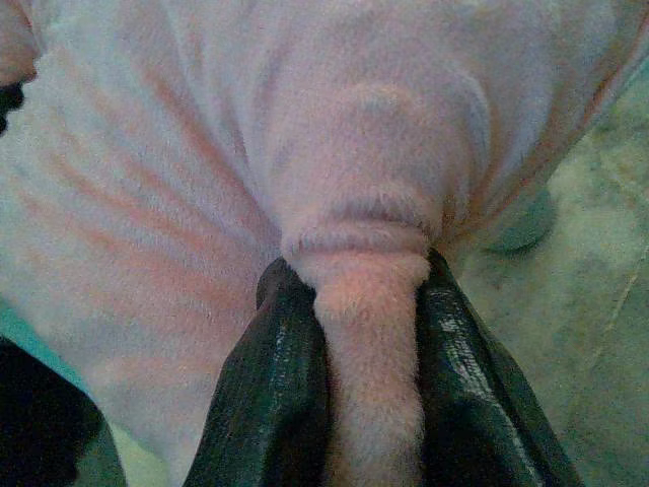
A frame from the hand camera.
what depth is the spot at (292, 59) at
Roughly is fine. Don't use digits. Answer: eighty-three millimetres
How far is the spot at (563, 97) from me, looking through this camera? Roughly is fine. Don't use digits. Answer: eighty-nine millimetres
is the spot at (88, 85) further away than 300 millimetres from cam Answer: no
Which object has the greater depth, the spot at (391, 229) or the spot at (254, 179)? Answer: the spot at (254, 179)
